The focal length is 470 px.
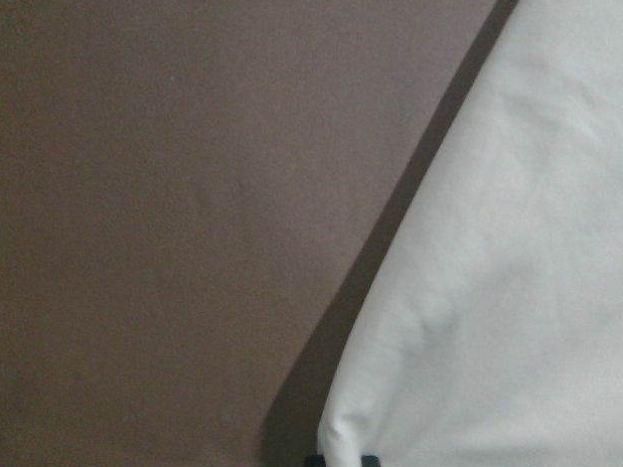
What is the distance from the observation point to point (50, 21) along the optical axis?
0.481 ft

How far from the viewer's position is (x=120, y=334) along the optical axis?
0.485 feet

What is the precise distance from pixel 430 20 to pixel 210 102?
0.08 metres

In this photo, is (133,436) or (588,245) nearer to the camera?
(133,436)

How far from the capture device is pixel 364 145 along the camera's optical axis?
16.0 cm

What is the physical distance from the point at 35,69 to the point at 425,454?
17.6cm

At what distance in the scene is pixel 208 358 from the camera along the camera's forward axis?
0.15 meters

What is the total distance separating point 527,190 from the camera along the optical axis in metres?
0.17

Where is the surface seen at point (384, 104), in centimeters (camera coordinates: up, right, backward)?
(4.4, 2.5, -16.1)

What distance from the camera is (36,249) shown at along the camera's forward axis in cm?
14.5

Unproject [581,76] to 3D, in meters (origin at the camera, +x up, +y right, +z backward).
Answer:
(0.057, 0.098, -0.170)

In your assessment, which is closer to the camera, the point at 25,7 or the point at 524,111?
the point at 25,7

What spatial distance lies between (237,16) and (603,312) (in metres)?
0.16

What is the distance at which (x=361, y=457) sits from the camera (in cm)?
14.6

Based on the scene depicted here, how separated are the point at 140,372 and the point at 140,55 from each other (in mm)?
101

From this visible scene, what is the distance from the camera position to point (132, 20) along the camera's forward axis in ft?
0.49

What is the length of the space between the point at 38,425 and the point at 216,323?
0.204 feet

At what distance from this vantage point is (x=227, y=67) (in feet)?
0.50

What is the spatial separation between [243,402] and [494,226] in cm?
10.4

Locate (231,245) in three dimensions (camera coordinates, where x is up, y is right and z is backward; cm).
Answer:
(-0.4, -2.6, -15.3)

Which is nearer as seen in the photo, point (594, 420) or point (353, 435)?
point (353, 435)
